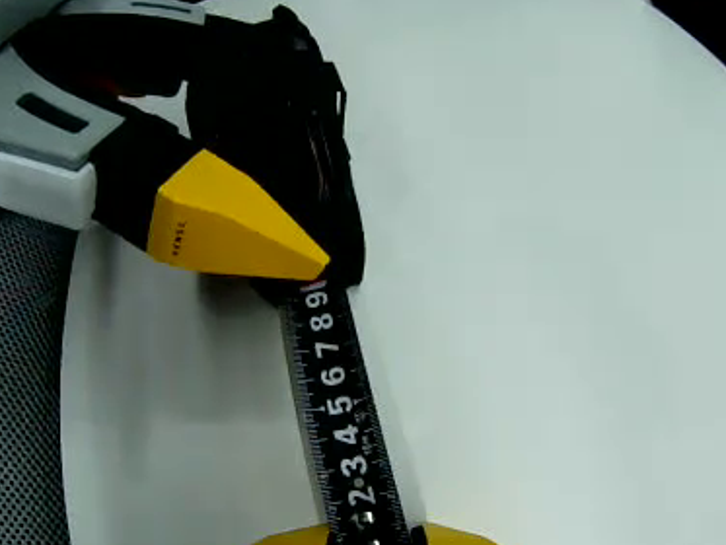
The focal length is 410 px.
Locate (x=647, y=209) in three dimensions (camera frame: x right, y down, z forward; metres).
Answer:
(0.141, -0.036, 0.170)

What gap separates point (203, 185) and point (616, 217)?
0.575 feet

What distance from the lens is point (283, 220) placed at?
0.383 feet

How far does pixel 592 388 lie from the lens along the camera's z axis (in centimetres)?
13.4

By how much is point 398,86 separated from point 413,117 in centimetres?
3.1

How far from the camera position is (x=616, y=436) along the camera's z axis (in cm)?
12.4

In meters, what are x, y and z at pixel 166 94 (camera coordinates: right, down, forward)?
(-0.094, -0.088, 0.169)

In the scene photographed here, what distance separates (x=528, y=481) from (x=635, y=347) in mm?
71

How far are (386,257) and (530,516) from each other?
11.4cm

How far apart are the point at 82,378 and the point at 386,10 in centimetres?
31.6

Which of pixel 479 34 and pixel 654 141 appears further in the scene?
pixel 479 34

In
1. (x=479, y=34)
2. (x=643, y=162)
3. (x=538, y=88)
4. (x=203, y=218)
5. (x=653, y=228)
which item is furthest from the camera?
(x=479, y=34)

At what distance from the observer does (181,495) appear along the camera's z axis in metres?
0.13

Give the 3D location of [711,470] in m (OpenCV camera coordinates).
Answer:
(0.144, 0.076, 0.109)

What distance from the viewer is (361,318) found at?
6.15 inches

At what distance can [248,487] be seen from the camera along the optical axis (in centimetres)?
12.9

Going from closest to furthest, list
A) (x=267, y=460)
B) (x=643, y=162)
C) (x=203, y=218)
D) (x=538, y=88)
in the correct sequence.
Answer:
(x=203, y=218)
(x=267, y=460)
(x=643, y=162)
(x=538, y=88)

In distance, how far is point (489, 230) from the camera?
0.17 meters

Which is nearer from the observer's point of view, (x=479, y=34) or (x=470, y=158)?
(x=470, y=158)

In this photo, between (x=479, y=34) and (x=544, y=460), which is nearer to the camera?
(x=544, y=460)

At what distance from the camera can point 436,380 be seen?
142mm

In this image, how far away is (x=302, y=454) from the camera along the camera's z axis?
133mm

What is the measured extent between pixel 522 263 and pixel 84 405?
20.2 cm
